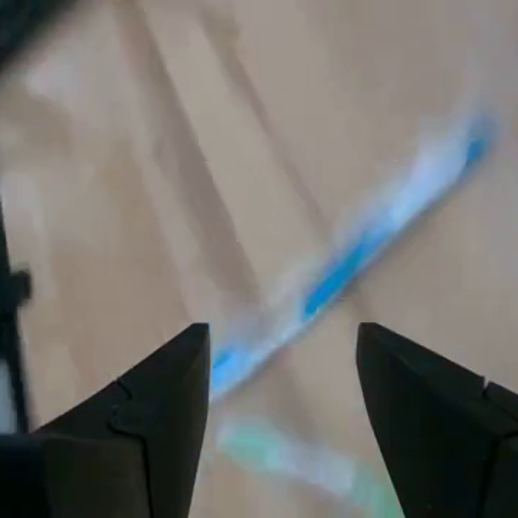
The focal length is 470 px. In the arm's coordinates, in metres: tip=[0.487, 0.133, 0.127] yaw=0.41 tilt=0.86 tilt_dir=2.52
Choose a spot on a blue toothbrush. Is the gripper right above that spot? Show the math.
Blue toothbrush: pixel (380, 230)
Spot straight below the gripper: (397, 379)
Offset right in the picture ≈ 0.002 m
Offset up in the picture ≈ 0.067 m
Picture right, in the arm's axes = (cos(yaw), sin(yaw)) = (cos(0.41), sin(0.41)) = (0.917, 0.399)
Picture up, in the arm's axes = (-sin(yaw), cos(yaw)) = (-0.399, 0.917)
Move = offset right × picture right + offset up × picture up = 0.002 × (0.917, 0.399) + 0.067 × (-0.399, 0.917) = (-0.025, 0.062) m
Target = tip + move = (0.487, 0.133) + (-0.025, 0.062) = (0.462, 0.195) m
Distance to move = √((-0.025)² + 0.062²) = 0.067 m
Lined up (within 0.02 m)? 0.067 ≥ 0.02, so no
